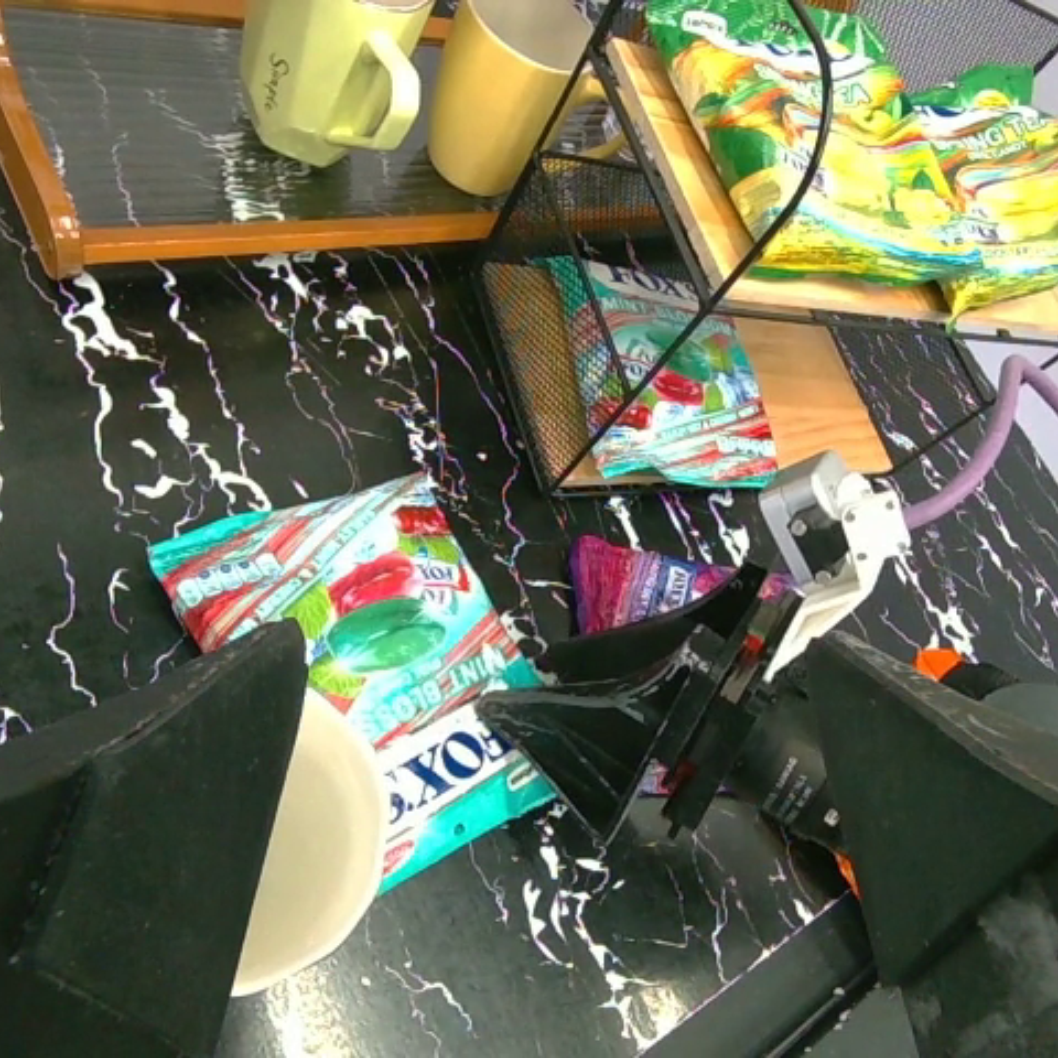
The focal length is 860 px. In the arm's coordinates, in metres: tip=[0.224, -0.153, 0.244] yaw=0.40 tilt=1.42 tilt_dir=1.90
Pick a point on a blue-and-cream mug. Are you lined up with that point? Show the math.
Blue-and-cream mug: at (316, 838)
Where the gripper would land if it went straight down: (362, 802)
Offset right in the image ≈ -0.011 m
Offset up in the image ≈ -0.011 m
Image right, in the arm's axes = (cos(yaw), sin(yaw)) = (cos(0.40), sin(0.40)) = (0.921, 0.389)
Image up, in the arm's axes = (-sin(yaw), cos(yaw)) = (-0.389, 0.921)
Move = offset right · image right + offset up · image up = -0.011 · (0.921, 0.389) + (-0.011) · (-0.389, 0.921) = (-0.006, -0.014) m
Target = tip + move = (0.224, -0.153) + (-0.006, -0.014) = (0.218, -0.167) m
Distance to move = √((-0.006)² + (-0.014)²) = 0.015 m
Lined up (within 0.02 m)? 0.015 < 0.02, so yes
